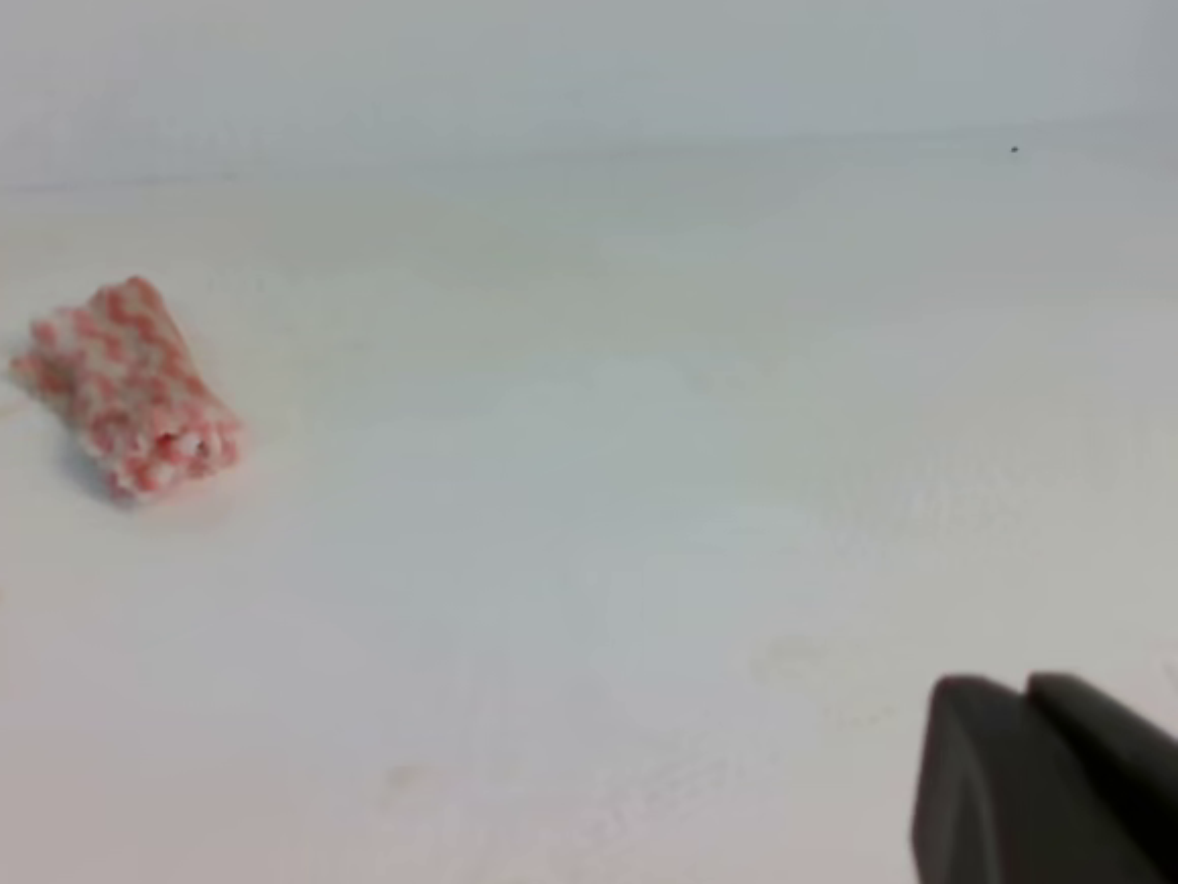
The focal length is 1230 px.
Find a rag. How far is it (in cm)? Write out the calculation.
Pixel: (126, 415)
Edges: (71, 431), (190, 358)
Apparent size = sqrt((190 - 71)**2 + (431 - 358)**2) = 140 px
Real size ~ 4.7 cm
Distance from the camera = focal length * real size / apparent size = 1230 * 4.7 / 140 = 41.3 cm
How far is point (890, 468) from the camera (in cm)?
43.7
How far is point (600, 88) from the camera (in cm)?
63.5
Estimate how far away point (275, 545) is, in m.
0.402
